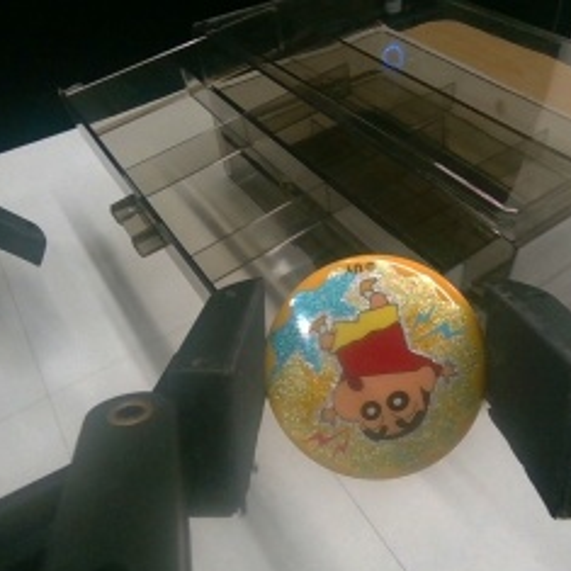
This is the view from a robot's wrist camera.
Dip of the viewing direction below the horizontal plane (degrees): 47
